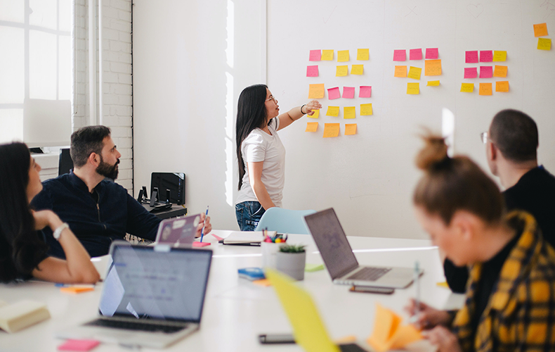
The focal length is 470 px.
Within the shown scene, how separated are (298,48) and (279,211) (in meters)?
1.51

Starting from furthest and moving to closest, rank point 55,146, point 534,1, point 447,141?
point 55,146 → point 534,1 → point 447,141

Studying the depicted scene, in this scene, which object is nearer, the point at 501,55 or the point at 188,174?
the point at 501,55

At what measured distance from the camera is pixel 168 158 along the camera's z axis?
4152 mm

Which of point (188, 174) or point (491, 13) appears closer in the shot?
point (491, 13)

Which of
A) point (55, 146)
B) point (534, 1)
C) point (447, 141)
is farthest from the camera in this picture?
point (55, 146)

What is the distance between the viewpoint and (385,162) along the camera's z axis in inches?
135

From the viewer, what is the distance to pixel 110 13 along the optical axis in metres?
3.94

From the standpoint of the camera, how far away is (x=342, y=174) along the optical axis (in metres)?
3.55

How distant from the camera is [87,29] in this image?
3.88m

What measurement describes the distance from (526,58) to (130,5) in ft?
10.6

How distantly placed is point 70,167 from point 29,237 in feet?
5.10

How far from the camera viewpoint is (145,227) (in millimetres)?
2498

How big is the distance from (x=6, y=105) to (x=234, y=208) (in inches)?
71.9

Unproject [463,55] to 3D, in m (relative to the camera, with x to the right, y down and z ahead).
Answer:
(1.28, -0.83, 3.23)

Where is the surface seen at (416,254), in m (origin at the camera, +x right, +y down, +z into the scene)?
(0.60, 0.34, 2.02)

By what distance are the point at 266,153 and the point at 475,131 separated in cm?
146

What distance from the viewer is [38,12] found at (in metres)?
3.43

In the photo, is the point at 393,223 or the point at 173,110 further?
the point at 173,110

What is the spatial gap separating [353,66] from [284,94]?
566mm

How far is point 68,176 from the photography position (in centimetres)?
232

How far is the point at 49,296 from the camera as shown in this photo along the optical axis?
1505mm

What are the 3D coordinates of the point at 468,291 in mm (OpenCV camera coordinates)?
(422, 253, 1028)
